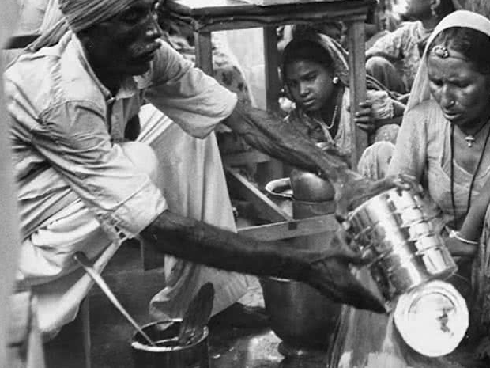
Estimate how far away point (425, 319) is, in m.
2.984
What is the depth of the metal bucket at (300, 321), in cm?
432.4
